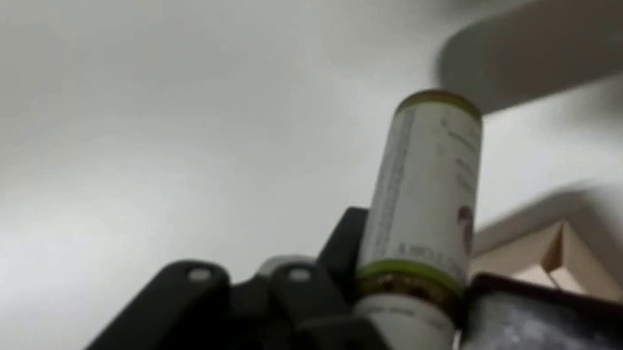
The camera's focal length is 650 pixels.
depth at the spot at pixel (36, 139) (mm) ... 293
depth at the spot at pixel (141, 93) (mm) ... 247
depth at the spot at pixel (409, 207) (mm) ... 141
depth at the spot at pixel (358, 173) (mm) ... 219
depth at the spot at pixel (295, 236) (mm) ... 248
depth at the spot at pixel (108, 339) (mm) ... 101
